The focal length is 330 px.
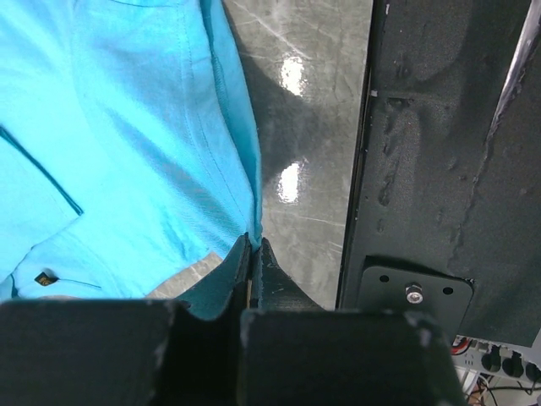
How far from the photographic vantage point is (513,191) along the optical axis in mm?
182

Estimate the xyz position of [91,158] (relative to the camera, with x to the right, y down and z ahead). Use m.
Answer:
(-0.144, -0.038, 0.266)

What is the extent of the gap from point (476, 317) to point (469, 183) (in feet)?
0.327

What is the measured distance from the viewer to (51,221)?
31.0 cm

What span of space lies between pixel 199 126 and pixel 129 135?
2.02 inches

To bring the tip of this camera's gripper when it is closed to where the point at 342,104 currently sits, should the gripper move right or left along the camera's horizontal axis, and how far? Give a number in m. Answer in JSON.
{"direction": "right", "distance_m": 0.049}

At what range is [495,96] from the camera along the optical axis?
0.165 meters

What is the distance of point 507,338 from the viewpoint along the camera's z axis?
8.80 inches

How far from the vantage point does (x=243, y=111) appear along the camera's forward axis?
7.64 inches

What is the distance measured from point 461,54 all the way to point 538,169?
0.243 feet

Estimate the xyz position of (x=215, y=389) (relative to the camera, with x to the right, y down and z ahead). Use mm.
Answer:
(-10, 34, 61)

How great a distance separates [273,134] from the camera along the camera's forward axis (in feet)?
0.696

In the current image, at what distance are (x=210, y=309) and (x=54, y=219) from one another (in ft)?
0.993

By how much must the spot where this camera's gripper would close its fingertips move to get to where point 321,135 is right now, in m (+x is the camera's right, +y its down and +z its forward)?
(0.038, -0.060, 0.054)

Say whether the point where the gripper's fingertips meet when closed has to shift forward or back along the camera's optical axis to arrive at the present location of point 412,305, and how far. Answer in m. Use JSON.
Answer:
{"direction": "back", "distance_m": 0.115}

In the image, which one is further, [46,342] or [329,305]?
[329,305]

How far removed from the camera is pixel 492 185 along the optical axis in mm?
184

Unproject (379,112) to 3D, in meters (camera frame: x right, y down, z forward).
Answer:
(0.063, -0.052, 0.186)

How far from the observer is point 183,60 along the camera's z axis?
0.198 meters

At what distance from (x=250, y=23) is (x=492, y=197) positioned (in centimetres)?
16.9

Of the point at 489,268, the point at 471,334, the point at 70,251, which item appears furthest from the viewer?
the point at 70,251

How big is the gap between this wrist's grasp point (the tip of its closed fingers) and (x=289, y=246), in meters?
0.104

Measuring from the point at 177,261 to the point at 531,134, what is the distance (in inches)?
10.11

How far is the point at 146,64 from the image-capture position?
0.203 m

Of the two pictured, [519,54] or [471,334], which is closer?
[519,54]

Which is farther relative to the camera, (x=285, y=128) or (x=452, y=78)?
(x=285, y=128)

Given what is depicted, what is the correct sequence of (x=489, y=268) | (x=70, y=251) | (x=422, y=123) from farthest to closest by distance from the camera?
(x=70, y=251) > (x=489, y=268) > (x=422, y=123)
